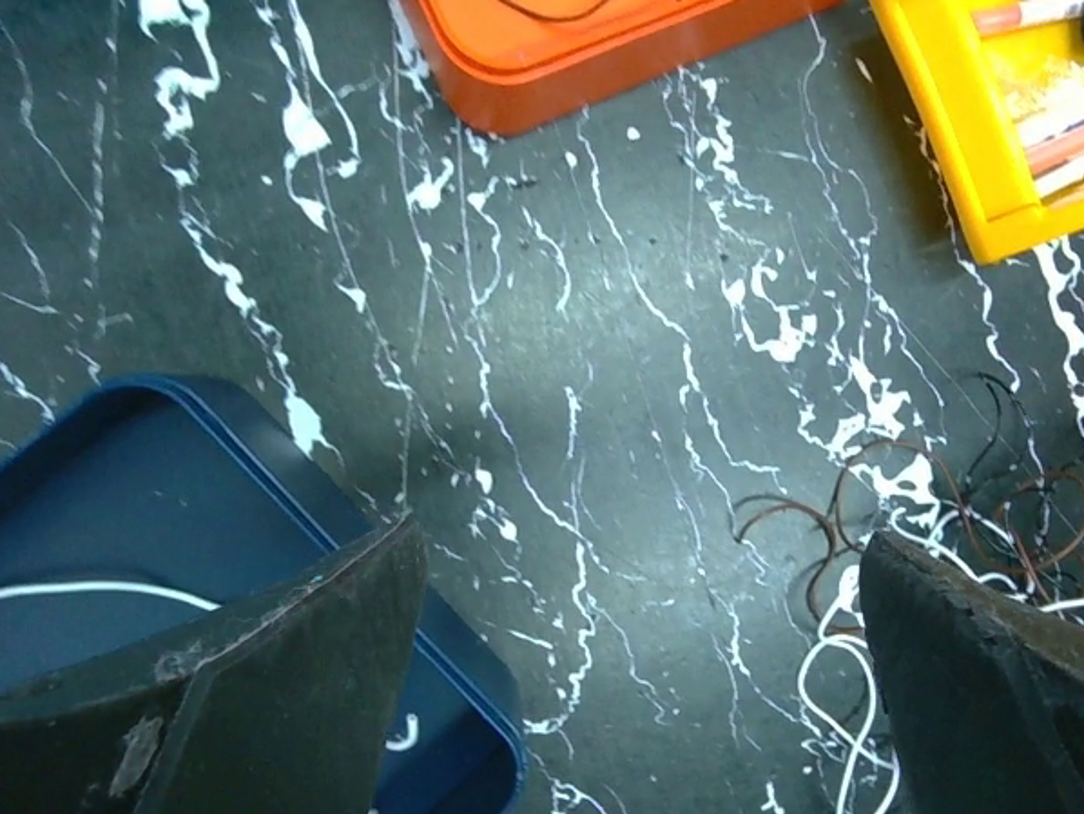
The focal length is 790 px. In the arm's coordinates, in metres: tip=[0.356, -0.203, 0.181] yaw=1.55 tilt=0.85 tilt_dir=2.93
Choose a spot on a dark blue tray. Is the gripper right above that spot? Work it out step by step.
Dark blue tray: at (167, 494)
Where the gripper would land: (553, 469)
Gap right in the picture ≈ -0.139 m
Gap up in the picture ≈ -0.008 m
Picture right, in the arm's axes = (cos(yaw), sin(yaw)) = (cos(1.55), sin(1.55)) = (0.021, 1.000)
Picture up, in the arm's axes = (-sin(yaw), cos(yaw)) = (-1.000, 0.021)
Move = gap right × picture right + gap up × picture up = -0.139 × (0.021, 1.000) + (-0.008) × (-1.000, 0.021) = (0.005, -0.139) m
New position = tip + move = (0.356, -0.203) + (0.005, -0.139) = (0.361, -0.342) m
Distance to move = √(0.005² + (-0.139)²) = 0.139 m
Lined up (within 0.02 m)? 0.139 ≥ 0.02, so no
